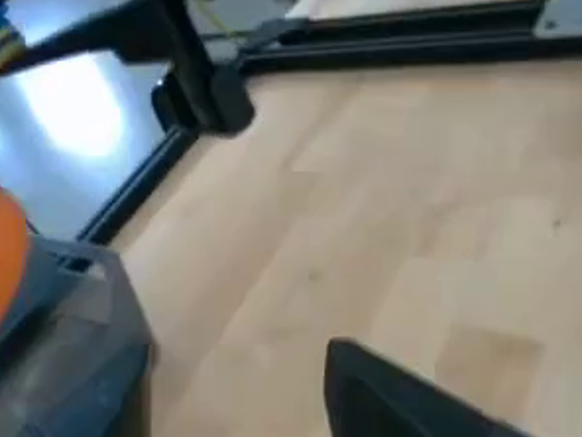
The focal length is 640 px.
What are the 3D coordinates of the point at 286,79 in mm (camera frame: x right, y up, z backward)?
(-8, 142, -678)

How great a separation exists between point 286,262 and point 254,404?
12.0cm

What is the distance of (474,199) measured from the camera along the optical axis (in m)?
0.46

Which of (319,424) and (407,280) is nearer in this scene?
(319,424)

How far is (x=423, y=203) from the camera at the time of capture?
0.47 m

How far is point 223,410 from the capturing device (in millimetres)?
381

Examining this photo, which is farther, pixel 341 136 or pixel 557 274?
pixel 341 136

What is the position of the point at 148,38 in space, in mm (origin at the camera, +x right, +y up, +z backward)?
(-63, 78, -278)

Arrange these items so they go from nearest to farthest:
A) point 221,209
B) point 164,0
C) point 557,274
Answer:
point 164,0, point 557,274, point 221,209

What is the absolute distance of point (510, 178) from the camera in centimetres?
46.8

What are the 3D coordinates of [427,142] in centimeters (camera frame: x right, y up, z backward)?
(10.4, 5.8, -52.8)

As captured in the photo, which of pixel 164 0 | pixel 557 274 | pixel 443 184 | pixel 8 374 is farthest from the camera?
pixel 443 184

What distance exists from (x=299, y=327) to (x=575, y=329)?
155 millimetres

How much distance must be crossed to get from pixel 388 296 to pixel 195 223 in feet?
0.62

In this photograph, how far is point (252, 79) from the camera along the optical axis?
0.70 meters

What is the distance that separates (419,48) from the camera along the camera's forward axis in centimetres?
60.8

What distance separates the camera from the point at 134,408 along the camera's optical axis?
7.8 cm

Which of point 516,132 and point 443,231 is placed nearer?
point 443,231

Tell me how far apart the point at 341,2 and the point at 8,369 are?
540 mm

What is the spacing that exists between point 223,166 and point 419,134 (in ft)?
0.57

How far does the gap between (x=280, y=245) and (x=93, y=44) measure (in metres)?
0.24

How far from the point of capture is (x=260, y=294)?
0.45 metres

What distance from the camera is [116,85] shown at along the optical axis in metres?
3.12
